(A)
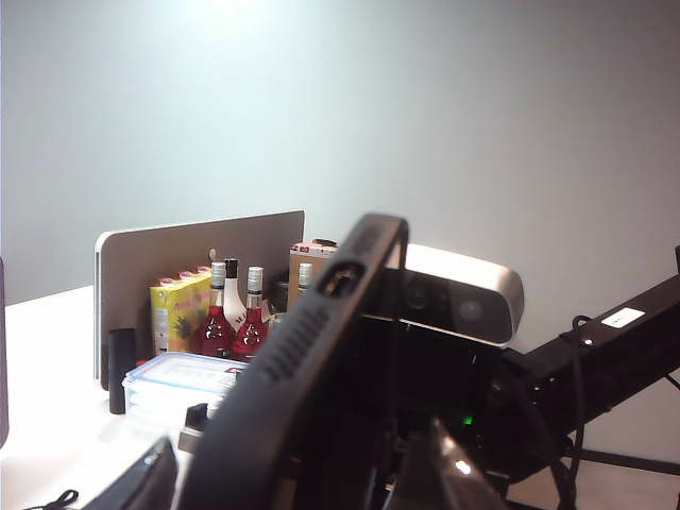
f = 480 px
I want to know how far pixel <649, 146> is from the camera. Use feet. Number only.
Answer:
6.3
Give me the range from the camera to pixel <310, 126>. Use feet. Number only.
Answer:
7.3
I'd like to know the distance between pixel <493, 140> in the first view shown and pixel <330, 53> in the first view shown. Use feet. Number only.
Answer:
2.7
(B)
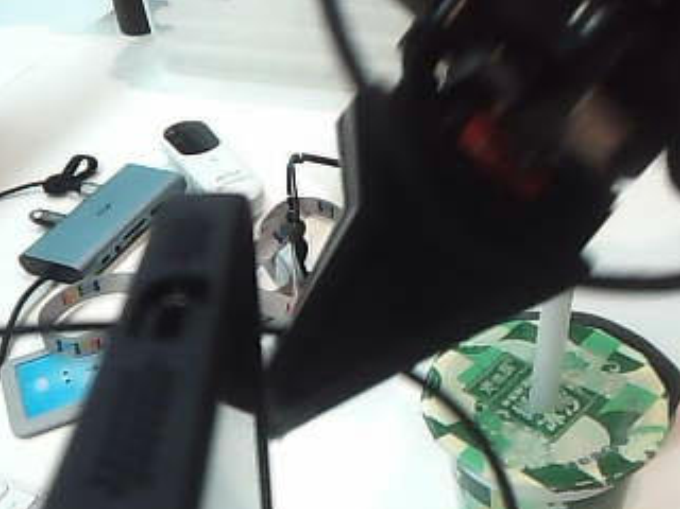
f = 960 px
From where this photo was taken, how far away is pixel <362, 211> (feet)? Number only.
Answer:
0.7
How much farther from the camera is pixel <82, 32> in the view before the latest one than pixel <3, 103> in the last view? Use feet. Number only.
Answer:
5.2
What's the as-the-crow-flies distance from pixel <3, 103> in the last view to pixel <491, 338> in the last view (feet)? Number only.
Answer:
2.0
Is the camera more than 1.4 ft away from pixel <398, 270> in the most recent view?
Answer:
No.
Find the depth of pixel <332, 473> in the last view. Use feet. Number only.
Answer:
1.6
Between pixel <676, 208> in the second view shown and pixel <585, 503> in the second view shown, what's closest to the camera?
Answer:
pixel <585, 503> in the second view shown
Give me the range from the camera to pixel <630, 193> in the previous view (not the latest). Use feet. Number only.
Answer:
6.4
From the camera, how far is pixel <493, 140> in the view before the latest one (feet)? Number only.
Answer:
6.7
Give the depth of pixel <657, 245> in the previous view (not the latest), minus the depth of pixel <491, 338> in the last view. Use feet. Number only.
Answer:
5.2
